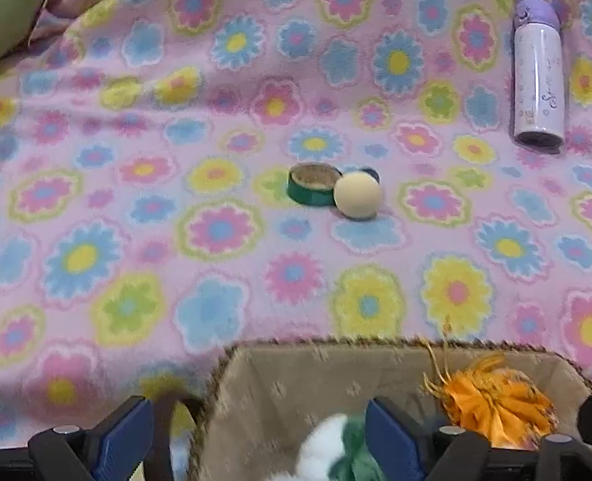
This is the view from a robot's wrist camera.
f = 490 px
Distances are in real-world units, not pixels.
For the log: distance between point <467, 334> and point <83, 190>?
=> About 33.6 cm.
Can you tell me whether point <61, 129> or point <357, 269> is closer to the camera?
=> Point <357, 269>.
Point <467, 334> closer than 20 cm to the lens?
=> No.
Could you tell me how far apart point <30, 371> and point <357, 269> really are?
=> About 22.9 cm.
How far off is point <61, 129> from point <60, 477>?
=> About 48.2 cm.
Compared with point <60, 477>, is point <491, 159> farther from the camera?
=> Yes.
